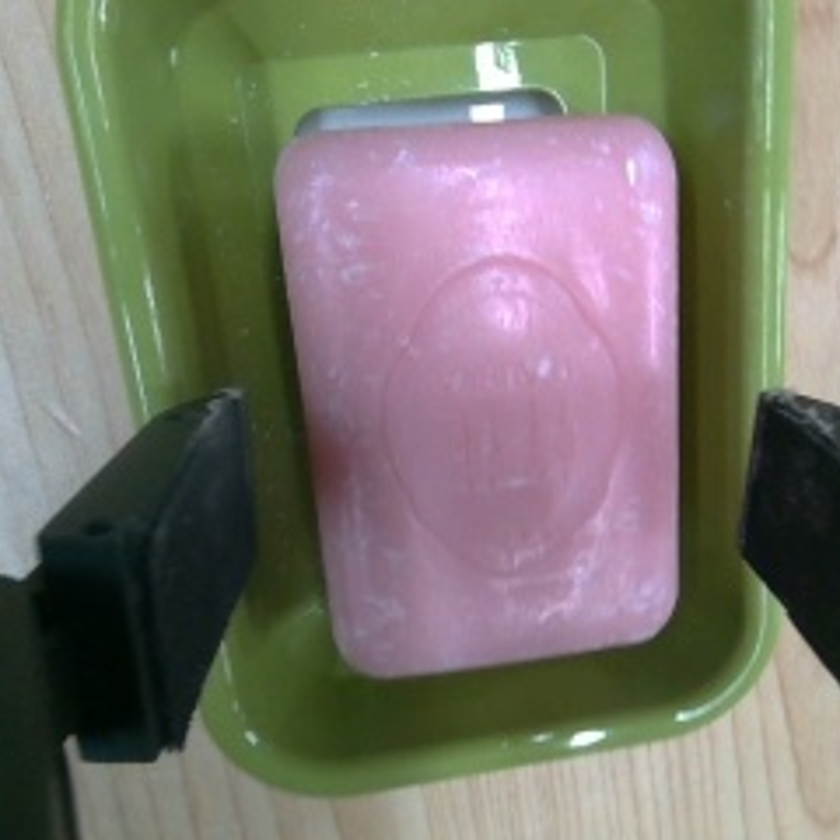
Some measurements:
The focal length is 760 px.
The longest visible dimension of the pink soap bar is 0.074 m.
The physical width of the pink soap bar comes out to 0.051 m.
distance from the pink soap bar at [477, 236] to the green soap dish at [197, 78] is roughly 0.048 m
